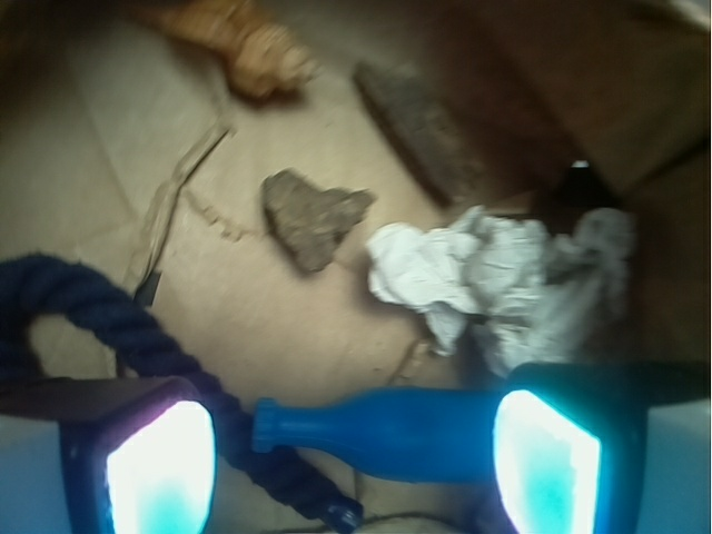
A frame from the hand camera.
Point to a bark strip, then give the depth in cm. (418,110), 14.4cm
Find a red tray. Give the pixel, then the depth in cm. I don't see any red tray in this image.
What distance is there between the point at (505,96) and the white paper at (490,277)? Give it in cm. approximately 8.0cm
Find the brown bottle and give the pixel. I don't see the brown bottle anywhere in the frame.
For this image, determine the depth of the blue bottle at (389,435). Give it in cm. approximately 12.0cm
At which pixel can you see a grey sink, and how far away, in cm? I don't see any grey sink in this image.
